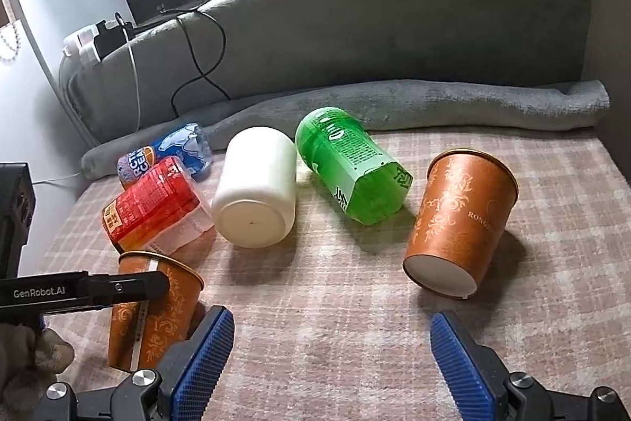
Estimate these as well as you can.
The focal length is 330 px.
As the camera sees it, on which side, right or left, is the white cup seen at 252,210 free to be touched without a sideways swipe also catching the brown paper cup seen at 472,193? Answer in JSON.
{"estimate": "left"}
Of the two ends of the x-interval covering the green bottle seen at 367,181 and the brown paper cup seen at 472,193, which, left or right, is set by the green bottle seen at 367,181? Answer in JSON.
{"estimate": "left"}
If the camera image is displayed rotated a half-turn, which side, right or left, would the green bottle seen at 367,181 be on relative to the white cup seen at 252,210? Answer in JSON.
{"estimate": "left"}
